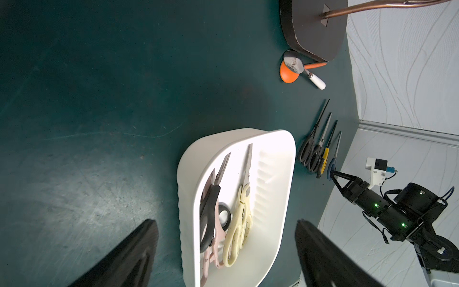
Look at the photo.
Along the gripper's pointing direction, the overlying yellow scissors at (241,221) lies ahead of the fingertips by 11.1 centimetres.
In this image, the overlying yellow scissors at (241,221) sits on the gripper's right.
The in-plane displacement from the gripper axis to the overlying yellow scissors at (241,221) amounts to 2.2 centimetres right and 13.8 centimetres down.
